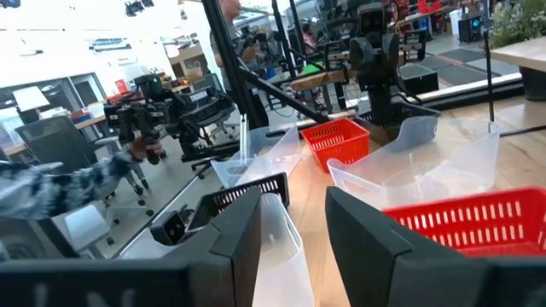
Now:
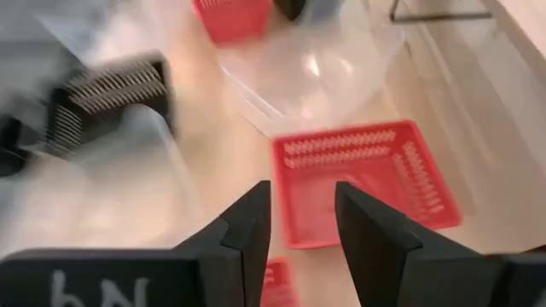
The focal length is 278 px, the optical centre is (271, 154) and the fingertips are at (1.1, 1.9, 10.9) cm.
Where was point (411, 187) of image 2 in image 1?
out of view
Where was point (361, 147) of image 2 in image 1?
[483, 223]
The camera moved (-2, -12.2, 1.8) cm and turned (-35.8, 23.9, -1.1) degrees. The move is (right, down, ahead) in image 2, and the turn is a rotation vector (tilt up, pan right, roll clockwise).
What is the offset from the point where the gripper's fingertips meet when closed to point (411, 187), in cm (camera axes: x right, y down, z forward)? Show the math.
Match in image 1: out of view, so can't triangulate
Depth by eye ~ 30.5 cm
Right of the camera = (x - centre x) * depth / focal length = (411 - 271) * 30.5 / 278 = 15.4 cm
Down from the camera = (y - centre y) * depth / focal length = (187 - 154) * 30.5 / 278 = 3.6 cm
From the fingertips = (right, down, depth) - fingertips = (15.4, 3.6, 30.5) - (1.1, 1.9, 10.9) = (14.3, 1.7, 19.6) cm
Between the fingers? no
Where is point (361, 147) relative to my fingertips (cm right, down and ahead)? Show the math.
Match in image 1: (483, 223)
Lens distortion: small
Corrected for the turn = (483, 223) rotated by (35.8, -23.9, 1.1) degrees = (340, 46)
Shift in y = 46 - 147 = -101 px
Pixels from centre = 46 - 154 = -108 px
Depth = (focal length * move down - pixels from centre * move ahead) / shift = (278 * (-12.2) - (-108) * 1.8) / (-101) = (-3391.6 - (-194.4)) / (-101) = -3197.2 / (-101) = 31.7 cm
Right of the camera = (x - centre x) * depth / focal length = (361 - 271) * 31.7 / 278 = 10.3 cm
Down from the camera = (y - centre y) * depth / focal length = (147 - 154) * 31.7 / 278 = -0.8 cm
From the fingertips = (right, down, depth) - fingertips = (10.3, -0.8, 31.7) - (1.1, 1.9, 10.9) = (9.2, -2.7, 20.8) cm
Between the fingers? no
